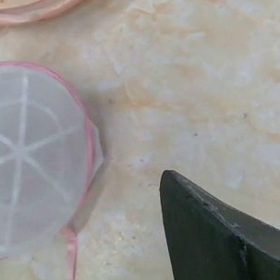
[INFO] larger camera distance the round laundry bag @ (8, 158) or point (207, 174): Point (207, 174).
[INFO] larger camera distance point (174, 214) or point (27, 258): Point (27, 258).
[INFO] point (63, 58) camera depth: 41.7 cm.
[INFO] point (45, 262) → the round laundry bag @ (8, 158) length: 12.7 cm.
[INFO] distance from point (262, 68) to point (63, 58): 19.6 cm.
[INFO] point (45, 262) or point (23, 198) in front: Point (23, 198).
